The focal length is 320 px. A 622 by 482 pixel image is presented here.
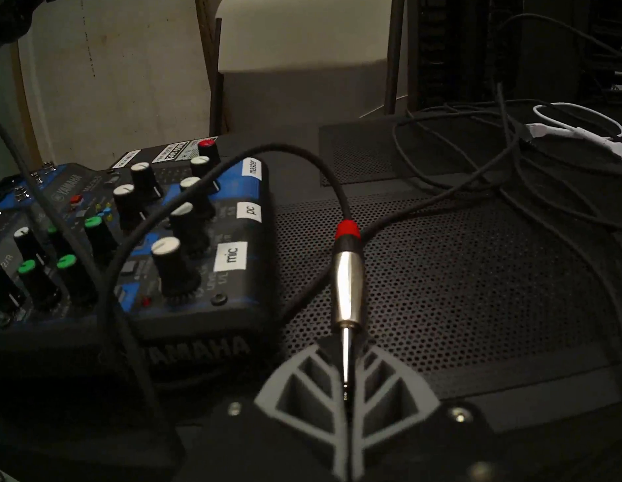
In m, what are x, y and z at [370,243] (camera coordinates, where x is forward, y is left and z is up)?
(0.174, -0.032, -0.001)

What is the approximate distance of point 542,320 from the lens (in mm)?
116

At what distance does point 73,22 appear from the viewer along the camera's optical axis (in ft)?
2.59

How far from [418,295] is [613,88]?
0.43m

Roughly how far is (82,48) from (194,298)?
1.09 metres

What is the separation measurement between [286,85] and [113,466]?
1.11m

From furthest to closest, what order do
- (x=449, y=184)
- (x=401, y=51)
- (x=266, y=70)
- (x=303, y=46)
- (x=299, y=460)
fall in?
(x=401, y=51), (x=266, y=70), (x=303, y=46), (x=449, y=184), (x=299, y=460)

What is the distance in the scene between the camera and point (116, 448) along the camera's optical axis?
4.00 inches

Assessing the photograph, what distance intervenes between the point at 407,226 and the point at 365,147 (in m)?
0.12

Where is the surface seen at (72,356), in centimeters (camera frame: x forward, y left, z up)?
(10.4, 8.4, -3.9)

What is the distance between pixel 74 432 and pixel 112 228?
90mm

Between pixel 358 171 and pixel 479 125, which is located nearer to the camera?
pixel 358 171

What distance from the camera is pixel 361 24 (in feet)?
2.12

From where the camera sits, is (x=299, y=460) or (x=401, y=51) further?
(x=401, y=51)

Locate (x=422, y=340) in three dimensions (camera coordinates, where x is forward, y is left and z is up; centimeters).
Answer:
(12.0, -4.4, -3.9)

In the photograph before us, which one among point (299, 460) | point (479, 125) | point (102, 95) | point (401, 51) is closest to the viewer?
point (299, 460)

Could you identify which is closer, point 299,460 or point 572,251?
point 299,460

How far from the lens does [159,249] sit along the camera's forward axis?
4.26 inches

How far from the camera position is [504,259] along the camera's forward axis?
0.15 m

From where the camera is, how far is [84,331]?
104mm

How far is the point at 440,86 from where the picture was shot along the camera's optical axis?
3.022 ft

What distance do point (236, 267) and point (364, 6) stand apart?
0.72 meters

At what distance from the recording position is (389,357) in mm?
95
